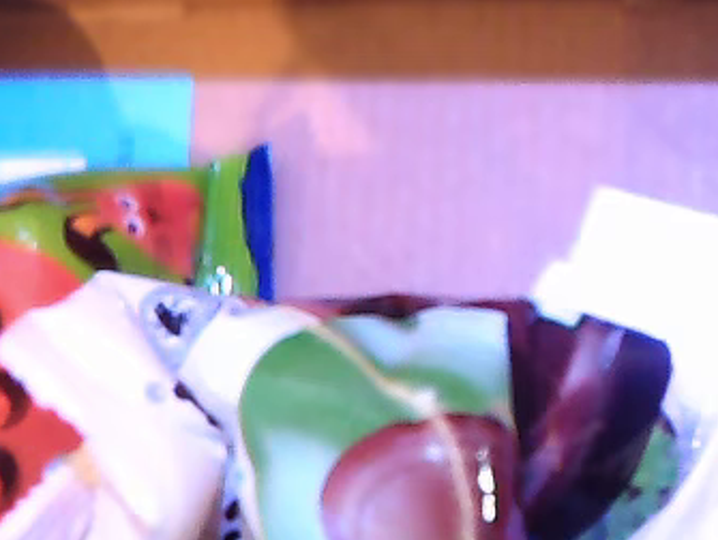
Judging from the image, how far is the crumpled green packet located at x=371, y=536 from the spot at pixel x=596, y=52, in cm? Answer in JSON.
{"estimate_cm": 10.9}
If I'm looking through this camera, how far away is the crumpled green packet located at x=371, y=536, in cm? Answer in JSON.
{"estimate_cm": 9.5}
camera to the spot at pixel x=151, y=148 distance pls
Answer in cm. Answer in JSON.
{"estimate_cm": 17.8}
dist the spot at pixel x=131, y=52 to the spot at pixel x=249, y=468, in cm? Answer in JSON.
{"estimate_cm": 10.8}
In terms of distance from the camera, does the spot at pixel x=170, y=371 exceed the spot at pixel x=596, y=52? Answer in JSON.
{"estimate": false}
